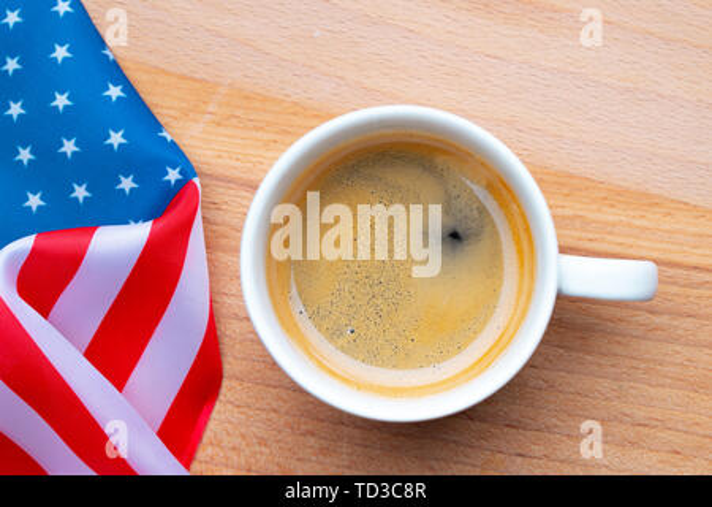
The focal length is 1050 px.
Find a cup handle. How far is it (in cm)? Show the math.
Pixel: (606, 278)
Edges: (559, 274), (657, 282)
Size in pixels = sqrt((657 - 559)^2 + (282 - 274)^2) = 98 px
Real size ≈ 2.7 cm
Distance from the camera = focal length * real size / size in pixels = 1050 * 2.7 / 98 = 28.9 cm
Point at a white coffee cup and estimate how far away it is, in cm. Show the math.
Pixel: (545, 252)
Edges: (244, 246), (655, 284)
Size in pixels = sqrt((655 - 244)^2 + (284 - 246)^2) = 413 px
Real size ≈ 11.2 cm
Distance from the camera = focal length * real size / size in pixels = 1050 * 11.2 / 413 = 28.5 cm
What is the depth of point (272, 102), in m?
0.312
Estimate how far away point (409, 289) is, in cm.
30.3
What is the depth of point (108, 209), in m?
0.315
